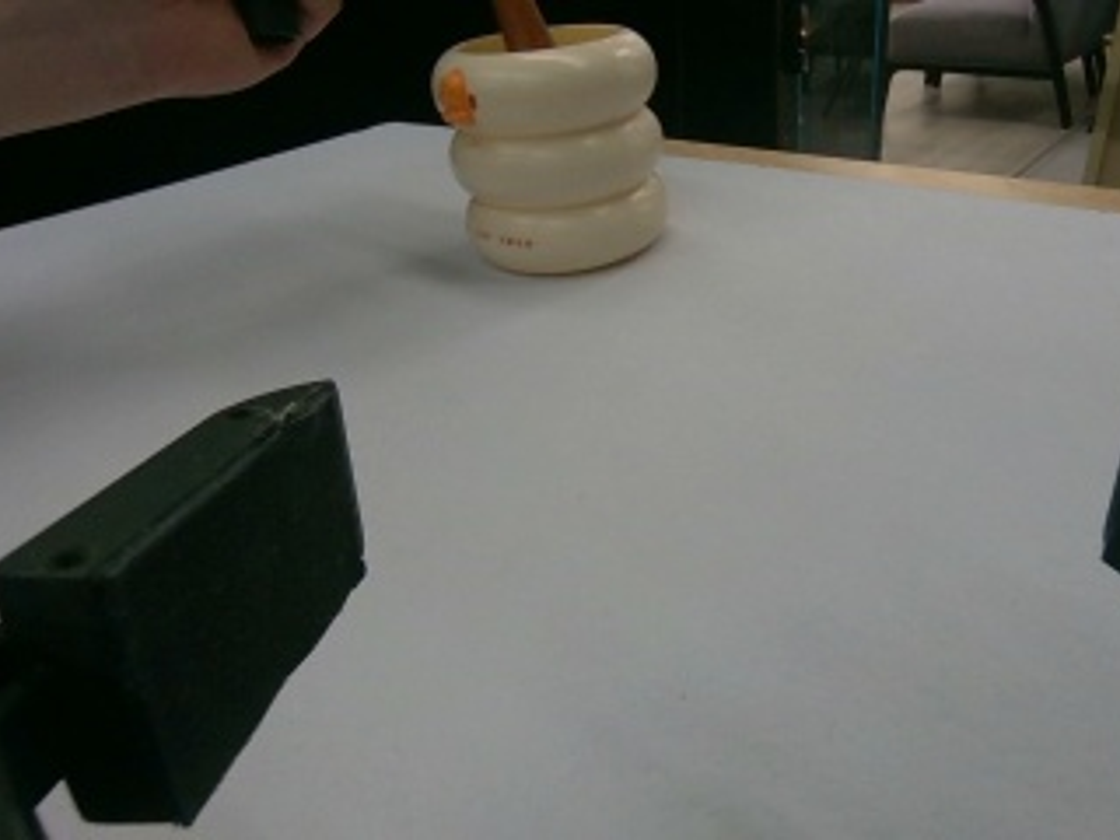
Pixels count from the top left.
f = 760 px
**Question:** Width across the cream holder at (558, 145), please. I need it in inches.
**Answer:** 3.8 inches

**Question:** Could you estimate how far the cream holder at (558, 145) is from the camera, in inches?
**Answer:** 13.2 inches

